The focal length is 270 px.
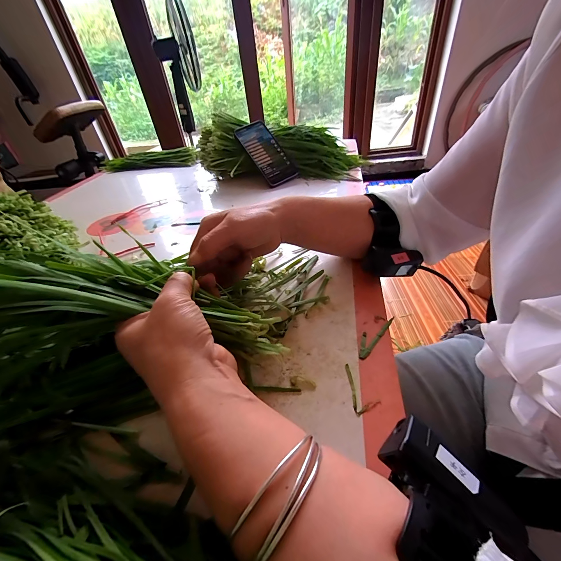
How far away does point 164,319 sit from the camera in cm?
17.5

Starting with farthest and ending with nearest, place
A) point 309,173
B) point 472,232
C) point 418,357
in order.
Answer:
point 309,173
point 418,357
point 472,232

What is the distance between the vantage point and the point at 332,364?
25.4 cm

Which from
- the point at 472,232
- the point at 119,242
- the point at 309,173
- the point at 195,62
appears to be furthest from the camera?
the point at 195,62

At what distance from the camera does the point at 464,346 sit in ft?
1.200

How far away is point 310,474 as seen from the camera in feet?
0.424

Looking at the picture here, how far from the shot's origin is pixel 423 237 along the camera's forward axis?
33.0 cm

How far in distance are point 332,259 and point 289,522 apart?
0.300 metres

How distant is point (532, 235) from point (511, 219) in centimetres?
2.6

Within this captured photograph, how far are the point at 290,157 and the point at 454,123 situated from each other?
2042mm

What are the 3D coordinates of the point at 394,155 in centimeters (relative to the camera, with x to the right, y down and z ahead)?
(92.2, -100.5, 219.0)

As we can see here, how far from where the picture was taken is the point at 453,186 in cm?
28.1

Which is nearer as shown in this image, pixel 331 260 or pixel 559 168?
pixel 559 168

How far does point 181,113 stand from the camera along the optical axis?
1828 mm

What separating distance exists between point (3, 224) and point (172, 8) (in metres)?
1.712

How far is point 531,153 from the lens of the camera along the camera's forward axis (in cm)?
20.1

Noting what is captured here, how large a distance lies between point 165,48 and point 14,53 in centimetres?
98.5

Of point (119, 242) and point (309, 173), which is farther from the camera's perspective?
point (309, 173)

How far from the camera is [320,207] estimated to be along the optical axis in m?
0.313

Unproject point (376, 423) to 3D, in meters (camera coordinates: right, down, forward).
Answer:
(0.075, 0.111, 0.212)

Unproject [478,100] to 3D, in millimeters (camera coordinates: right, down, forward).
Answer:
(1361, -1240, 1866)

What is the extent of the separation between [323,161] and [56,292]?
578 mm

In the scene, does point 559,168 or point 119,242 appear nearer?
point 559,168
